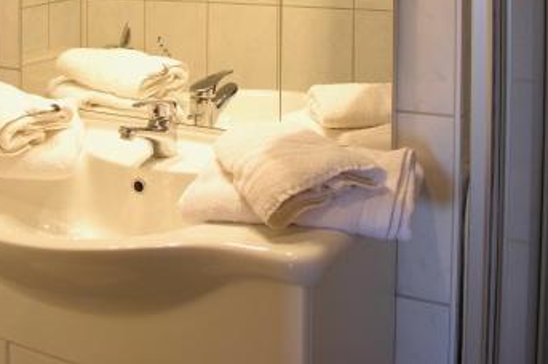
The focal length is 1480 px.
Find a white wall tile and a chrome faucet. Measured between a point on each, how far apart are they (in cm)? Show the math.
White wall tile: pixel (427, 18), depth ≈ 217.2 cm
Chrome faucet: pixel (157, 128), depth ≈ 237.2 cm
Offset in the image plane ≈ 44.3 cm
Depth offset = 237.2 - 217.2 = 20.0 cm
Distance = sqrt(offset in the image plane^2 + depth offset^2) = sqrt(44.3^2 + 20.0^2) = 48.6 cm
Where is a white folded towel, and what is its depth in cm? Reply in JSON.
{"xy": [333, 216], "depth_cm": 198.8}
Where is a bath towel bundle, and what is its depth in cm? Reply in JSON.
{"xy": [304, 182], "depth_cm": 195.4}
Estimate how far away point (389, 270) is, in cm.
222.6
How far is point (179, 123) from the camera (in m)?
2.44
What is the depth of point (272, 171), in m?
1.97
